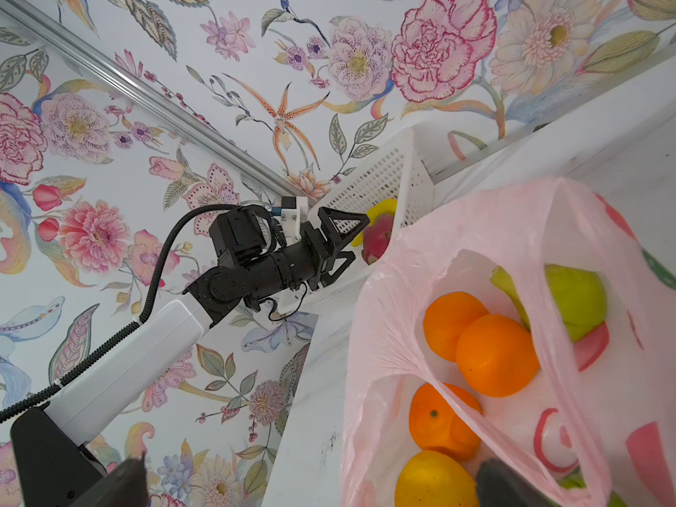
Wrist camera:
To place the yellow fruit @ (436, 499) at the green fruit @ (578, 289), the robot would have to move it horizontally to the right in the image.
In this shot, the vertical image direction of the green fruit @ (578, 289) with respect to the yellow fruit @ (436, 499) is up.
